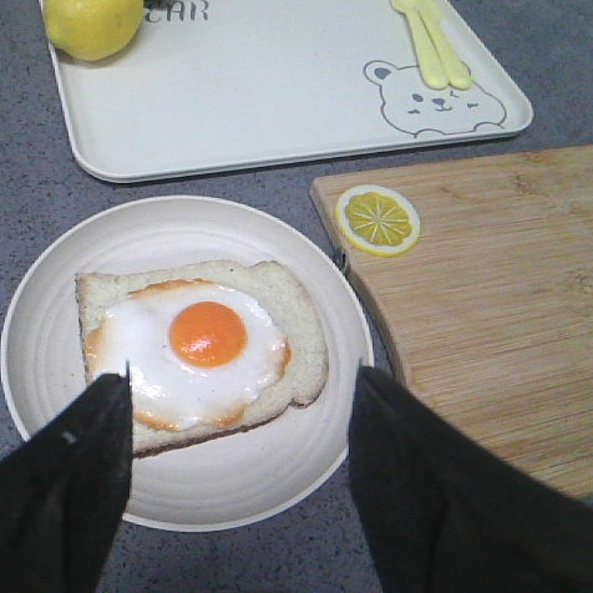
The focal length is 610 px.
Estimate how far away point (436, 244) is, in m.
0.409
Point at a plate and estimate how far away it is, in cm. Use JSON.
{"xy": [231, 481], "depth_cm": 31.1}
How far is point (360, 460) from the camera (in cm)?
10.7
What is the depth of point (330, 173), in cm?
45.3
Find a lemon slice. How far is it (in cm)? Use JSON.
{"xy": [378, 219], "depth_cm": 40.8}
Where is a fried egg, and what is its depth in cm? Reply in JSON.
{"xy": [201, 344], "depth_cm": 32.6}
